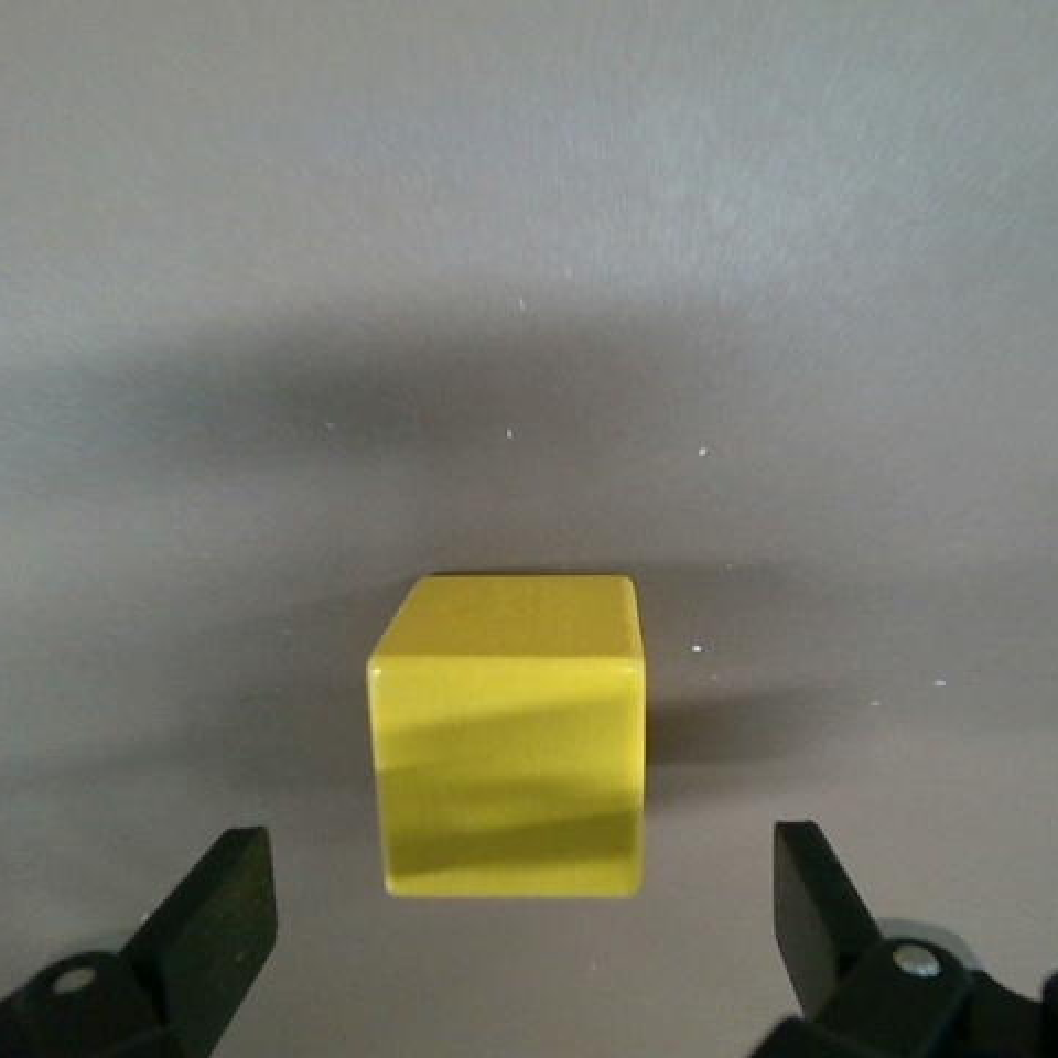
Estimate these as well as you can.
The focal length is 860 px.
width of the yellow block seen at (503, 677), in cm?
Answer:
5.0
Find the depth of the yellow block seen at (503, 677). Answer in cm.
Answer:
15.5
